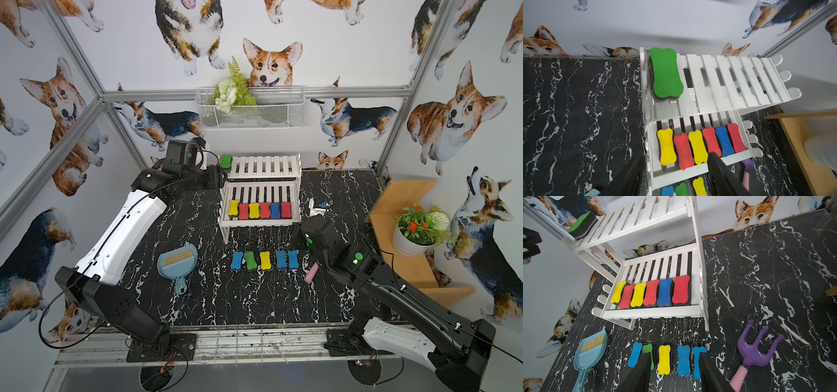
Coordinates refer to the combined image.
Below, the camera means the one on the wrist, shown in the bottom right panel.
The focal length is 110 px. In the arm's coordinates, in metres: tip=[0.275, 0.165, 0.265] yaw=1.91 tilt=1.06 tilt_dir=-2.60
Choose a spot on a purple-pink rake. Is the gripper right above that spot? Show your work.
Purple-pink rake: pixel (755, 351)
Going straight down, the gripper lands at: (708, 366)
Error right in the image ≈ 0.118 m
Error up in the image ≈ 0.027 m
Image right, in the arm's axes = (cos(yaw), sin(yaw)) = (cos(1.91), sin(1.91)) = (-0.333, 0.943)
Image up, in the arm's axes = (-sin(yaw), cos(yaw)) = (-0.943, -0.333)
Move = error right × image right + error up × image up = 0.118 × (-0.333, 0.943) + 0.027 × (-0.943, -0.333) = (-0.065, 0.102) m
Goal = tip + move = (0.275, 0.165) + (-0.065, 0.102) = (0.210, 0.267) m
Length of the move = √((-0.065)² + 0.102²) = 0.121 m
Lined up (within 0.02 m)? 0.121 ≥ 0.02, so no
